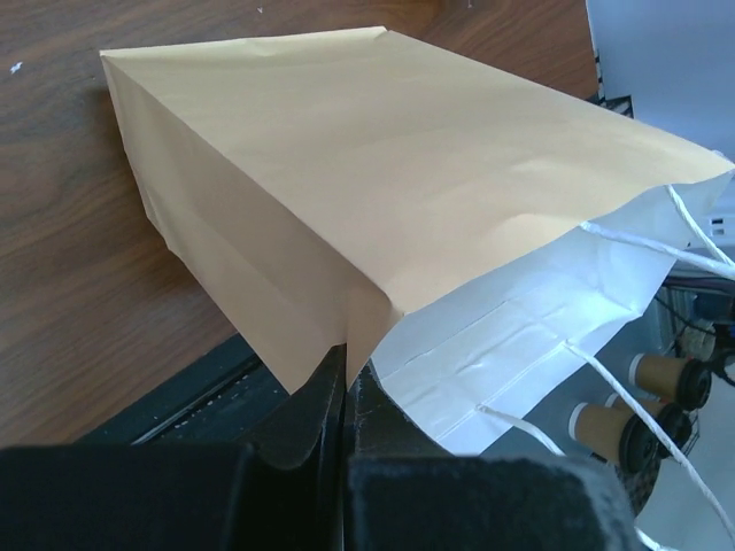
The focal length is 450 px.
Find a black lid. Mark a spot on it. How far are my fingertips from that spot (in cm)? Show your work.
Where the fingertips would meet: at (350, 353), depth ≈ 14.8 cm
Black lid: at (695, 381), depth ≈ 72.8 cm
Forward = object depth − fingertip depth = 72.8 − 14.8 = 58.0 cm
Right of the fingertips ≈ 53.6 cm
Down from the fingertips ≈ 14.4 cm
Distance = √(forward² + right² + down²) = √(58.0² + 53.6² + 14.4²) = 80.3 cm
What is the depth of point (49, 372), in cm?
30.3
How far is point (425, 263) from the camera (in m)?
0.120
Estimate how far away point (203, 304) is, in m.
0.359
